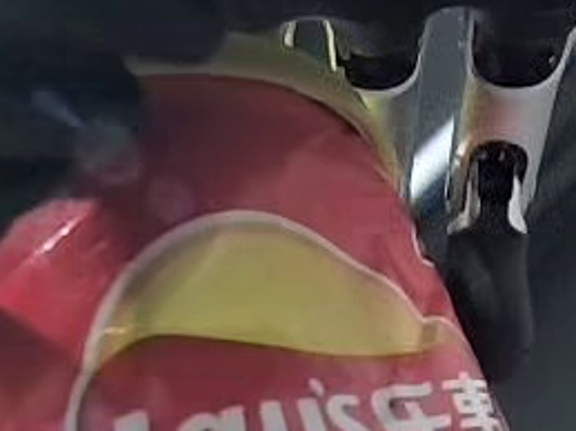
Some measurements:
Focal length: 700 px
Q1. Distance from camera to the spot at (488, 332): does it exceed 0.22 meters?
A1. no

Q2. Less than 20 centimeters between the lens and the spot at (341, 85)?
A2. yes

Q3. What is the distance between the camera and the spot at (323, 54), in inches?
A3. 6.3 inches

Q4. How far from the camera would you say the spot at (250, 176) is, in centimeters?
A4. 9.1 centimeters

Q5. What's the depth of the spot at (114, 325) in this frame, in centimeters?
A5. 7.8 centimeters

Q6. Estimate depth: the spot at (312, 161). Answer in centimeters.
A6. 9.5 centimeters

